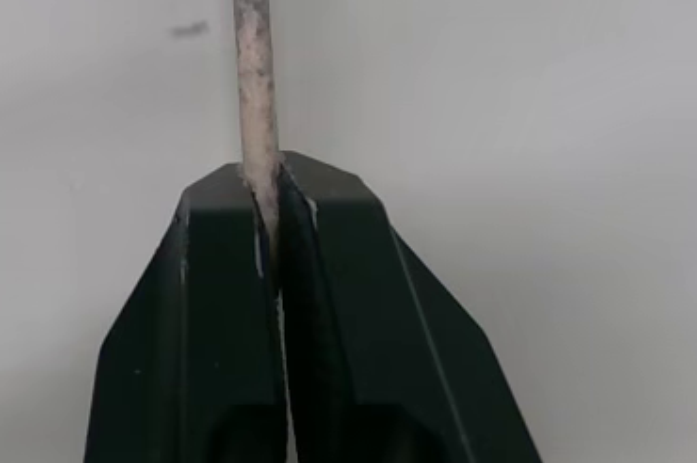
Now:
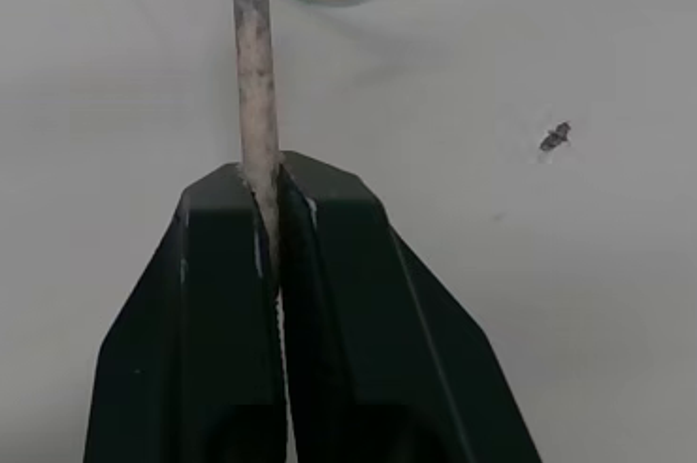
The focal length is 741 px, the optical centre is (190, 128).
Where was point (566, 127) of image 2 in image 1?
out of view
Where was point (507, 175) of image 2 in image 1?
out of view
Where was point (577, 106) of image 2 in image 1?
out of view
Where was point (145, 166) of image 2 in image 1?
out of view
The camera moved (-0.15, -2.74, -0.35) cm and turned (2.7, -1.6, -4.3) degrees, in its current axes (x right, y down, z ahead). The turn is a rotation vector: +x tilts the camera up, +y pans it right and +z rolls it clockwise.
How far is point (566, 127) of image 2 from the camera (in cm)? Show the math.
Same point in image 1: out of view, so can't triangulate
Depth ≈ 12.0 cm
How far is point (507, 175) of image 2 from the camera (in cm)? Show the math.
Same point in image 1: out of view, so can't triangulate
Depth ≈ 11.6 cm
